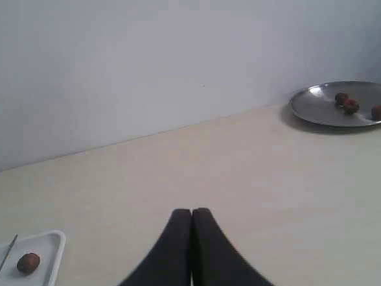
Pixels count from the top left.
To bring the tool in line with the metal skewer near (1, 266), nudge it left.
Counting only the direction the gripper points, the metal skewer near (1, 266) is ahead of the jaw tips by 22.5 cm.
